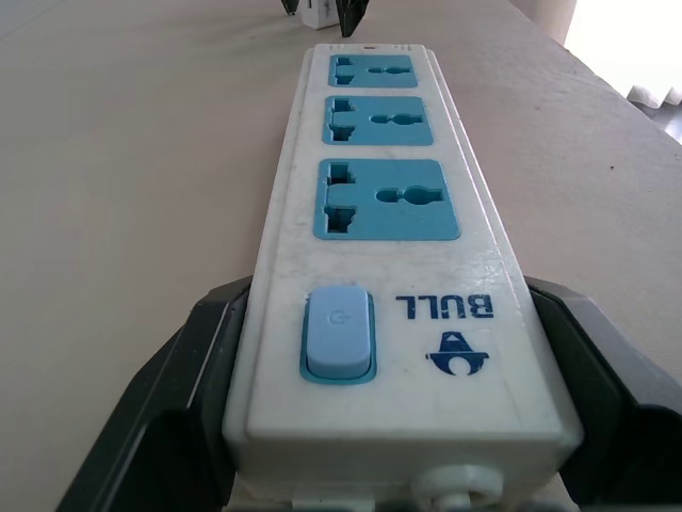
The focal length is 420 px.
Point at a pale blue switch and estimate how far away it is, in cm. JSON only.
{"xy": [339, 333], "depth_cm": 7.1}
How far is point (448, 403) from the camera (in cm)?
6.6
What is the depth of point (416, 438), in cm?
6.3
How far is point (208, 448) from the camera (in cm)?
6.2
